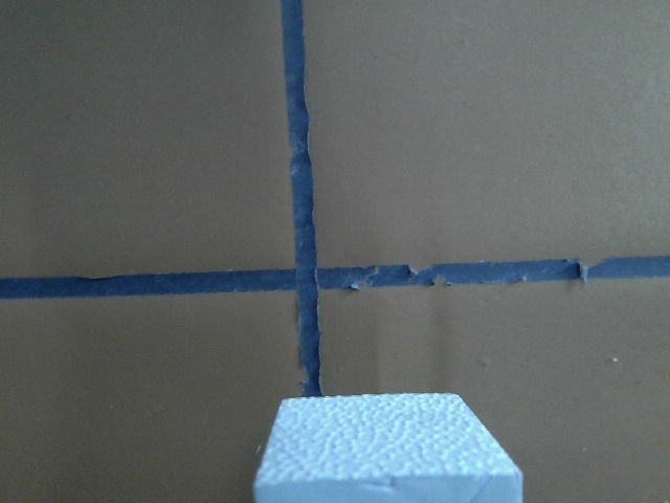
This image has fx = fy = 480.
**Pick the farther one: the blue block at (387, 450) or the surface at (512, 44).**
surface at (512, 44)

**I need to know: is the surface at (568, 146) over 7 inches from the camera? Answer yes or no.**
Yes.

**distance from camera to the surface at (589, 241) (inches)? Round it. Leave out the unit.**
9

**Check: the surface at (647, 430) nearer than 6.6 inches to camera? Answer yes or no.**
No.

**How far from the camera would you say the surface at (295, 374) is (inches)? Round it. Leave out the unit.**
9

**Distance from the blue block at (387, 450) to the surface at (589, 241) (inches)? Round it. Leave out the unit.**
7

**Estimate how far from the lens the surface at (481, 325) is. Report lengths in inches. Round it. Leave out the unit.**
9

